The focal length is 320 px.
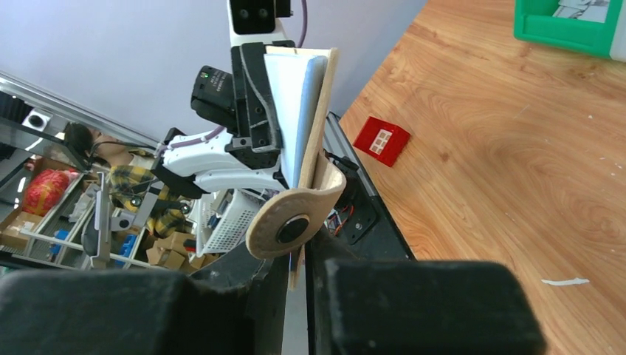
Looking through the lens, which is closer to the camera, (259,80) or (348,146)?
(259,80)

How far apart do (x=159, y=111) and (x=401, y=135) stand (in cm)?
56.8

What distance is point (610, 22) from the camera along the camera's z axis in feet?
0.90

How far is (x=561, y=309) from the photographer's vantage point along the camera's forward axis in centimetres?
26.3

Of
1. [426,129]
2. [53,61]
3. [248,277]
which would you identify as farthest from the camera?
[53,61]

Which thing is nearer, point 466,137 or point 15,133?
point 466,137

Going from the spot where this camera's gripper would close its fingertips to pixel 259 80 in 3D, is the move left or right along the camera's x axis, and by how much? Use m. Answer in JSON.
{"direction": "left", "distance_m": 0.038}

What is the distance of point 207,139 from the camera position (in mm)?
530

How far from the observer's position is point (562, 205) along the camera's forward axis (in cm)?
29.3

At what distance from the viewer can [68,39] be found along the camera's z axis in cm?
64.1

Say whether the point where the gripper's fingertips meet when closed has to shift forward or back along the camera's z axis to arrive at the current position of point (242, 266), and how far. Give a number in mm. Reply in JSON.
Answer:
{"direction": "back", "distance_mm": 70}

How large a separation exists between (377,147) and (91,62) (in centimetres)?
62.9

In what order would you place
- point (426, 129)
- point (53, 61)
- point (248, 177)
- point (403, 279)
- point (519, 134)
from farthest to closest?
point (53, 61) > point (248, 177) > point (426, 129) > point (519, 134) > point (403, 279)

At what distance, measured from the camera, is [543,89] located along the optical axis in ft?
1.17

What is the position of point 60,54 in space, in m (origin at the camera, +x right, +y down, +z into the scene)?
(-0.520, -0.253, 0.655)

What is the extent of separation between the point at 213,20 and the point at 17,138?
0.50m

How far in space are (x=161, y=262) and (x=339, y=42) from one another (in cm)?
408.8

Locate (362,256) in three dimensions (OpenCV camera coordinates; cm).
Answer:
(8.3, 12.6, 49.7)

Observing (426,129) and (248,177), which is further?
(248,177)

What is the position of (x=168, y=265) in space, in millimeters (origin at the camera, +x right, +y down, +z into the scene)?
(-1818, 1150, 4060)

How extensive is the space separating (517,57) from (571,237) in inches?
9.65

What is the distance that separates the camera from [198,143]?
545 mm

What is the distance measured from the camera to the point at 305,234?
9.5 centimetres

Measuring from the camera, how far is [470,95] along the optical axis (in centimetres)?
44.5

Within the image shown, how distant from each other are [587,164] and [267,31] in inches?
12.83

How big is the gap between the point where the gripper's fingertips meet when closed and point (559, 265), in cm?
26.6

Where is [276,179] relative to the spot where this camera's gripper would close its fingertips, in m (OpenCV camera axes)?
(-0.049, -0.012, 0.377)
